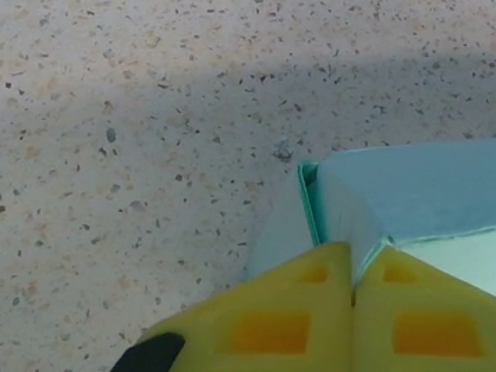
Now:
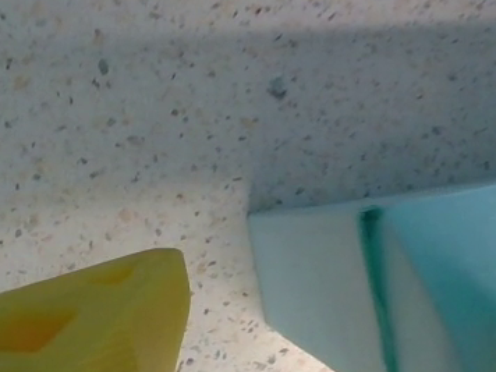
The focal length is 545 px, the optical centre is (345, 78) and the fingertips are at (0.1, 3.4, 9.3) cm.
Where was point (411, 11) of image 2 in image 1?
[420, 72]
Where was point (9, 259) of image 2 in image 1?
[3, 329]
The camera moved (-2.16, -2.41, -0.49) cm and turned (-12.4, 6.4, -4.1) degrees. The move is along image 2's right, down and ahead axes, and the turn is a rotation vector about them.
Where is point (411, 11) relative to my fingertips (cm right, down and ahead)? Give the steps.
Match in image 1: (420, 72)
Lens distortion: small
With the camera's turn undone = (420, 72) rotated by (12.4, -6.4, 4.1) degrees = (364, -44)
Shift in y = -44 − 11 = -55 px
Pixels from centre = -44 − 78 = -122 px
Depth = (focal length × move down − pixels from centre × move ahead) / shift = (545 × (-2.41) − (-122) × (-0.49)) / (-55) = (-1313.45 − 59.78) / (-55) = -1373.23 / (-55) = 25.0 cm
Right of the camera = (x − centre x) × depth / focal length = (411 − 345) × 25.0 / 545 = 3.0 cm
Down from the camera = (y − centre y) × depth / focal length = (11 − 78) × 25.0 / 545 = -3.1 cm
Offset = (right, down, depth) − fingertips = (3.0, -3.1, 25.0) − (0.1, 3.4, 9.3) = (2.9, -6.5, 15.7) cm
Between the fingers? no
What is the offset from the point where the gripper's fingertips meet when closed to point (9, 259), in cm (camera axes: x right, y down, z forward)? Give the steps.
Match in image 1: (3, 329)
Lens distortion: small
With the camera's turn undone = (3, 329) rotated by (12.4, -6.4, 4.1) degrees = (-74, 184)
Shift in x = -74 − 9 = -83 px
Pixels from centre = -74 − 345 = -419 px
Depth = (focal length × move right − pixels from centre × move ahead) / shift = (545 × (-2.16) − (-419) × (-0.49)) / (-83) = (-1177.2 − 205.31) / (-83) = -1382.51 / (-83) = 16.7 cm
Right of the camera ≈ -10.5 cm
Down from the camera ≈ 5.6 cm
Offset = (right, down, depth) − fingertips = (-10.5, 5.6, 16.7) − (0.1, 3.4, 9.3) = (-10.6, 2.2, 7.4) cm
Between the fingers? no
